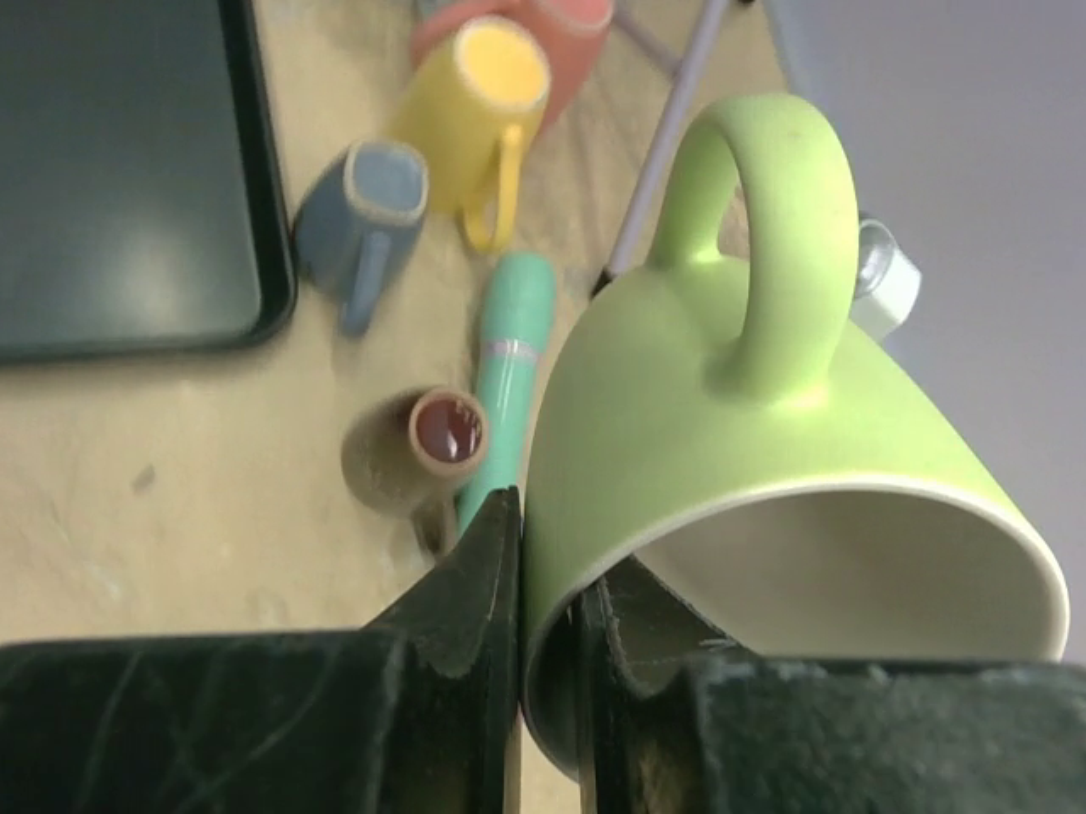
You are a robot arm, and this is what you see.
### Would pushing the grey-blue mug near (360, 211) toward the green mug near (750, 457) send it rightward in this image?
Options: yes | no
yes

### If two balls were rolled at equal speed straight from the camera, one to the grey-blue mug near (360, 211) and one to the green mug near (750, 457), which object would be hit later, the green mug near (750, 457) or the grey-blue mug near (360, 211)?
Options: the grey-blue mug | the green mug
the grey-blue mug

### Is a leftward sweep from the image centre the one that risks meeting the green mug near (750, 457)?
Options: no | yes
no

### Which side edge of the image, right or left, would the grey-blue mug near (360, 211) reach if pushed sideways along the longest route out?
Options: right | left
right

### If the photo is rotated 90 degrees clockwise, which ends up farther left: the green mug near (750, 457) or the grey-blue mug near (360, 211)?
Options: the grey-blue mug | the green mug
the green mug

